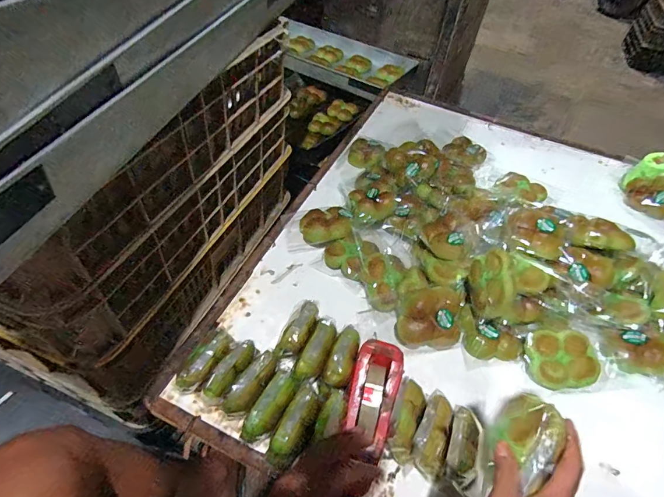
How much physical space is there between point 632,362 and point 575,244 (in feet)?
0.759

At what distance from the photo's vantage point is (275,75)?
2.201 ft

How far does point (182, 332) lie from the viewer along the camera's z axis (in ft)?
2.204

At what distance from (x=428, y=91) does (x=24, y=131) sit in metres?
1.583

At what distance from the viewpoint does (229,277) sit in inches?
30.21

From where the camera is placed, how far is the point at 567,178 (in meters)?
1.106

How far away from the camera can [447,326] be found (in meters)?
0.660

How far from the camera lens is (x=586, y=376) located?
2.111 feet

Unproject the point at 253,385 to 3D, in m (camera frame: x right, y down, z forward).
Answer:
(-0.113, 0.198, 0.542)

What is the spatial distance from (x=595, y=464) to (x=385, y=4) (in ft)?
7.366

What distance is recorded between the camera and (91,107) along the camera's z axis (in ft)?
0.990

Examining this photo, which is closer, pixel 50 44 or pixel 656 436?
pixel 50 44

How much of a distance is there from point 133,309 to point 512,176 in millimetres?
958

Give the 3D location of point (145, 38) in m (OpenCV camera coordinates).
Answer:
(-0.172, -0.194, 0.345)

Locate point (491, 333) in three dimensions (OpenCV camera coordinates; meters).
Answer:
(0.291, 0.155, 0.685)

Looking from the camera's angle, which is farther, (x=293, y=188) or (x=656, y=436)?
(x=293, y=188)

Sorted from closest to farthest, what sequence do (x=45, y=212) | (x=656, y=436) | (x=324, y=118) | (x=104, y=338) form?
(x=45, y=212)
(x=104, y=338)
(x=656, y=436)
(x=324, y=118)

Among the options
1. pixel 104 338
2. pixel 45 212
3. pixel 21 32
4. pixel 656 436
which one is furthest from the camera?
pixel 656 436

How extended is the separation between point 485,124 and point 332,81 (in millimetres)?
673

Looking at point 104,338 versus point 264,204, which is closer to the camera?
point 104,338

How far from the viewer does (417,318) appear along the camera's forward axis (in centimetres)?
66.0

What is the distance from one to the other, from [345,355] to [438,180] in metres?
0.541

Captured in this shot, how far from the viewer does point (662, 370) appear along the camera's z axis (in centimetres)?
67.0
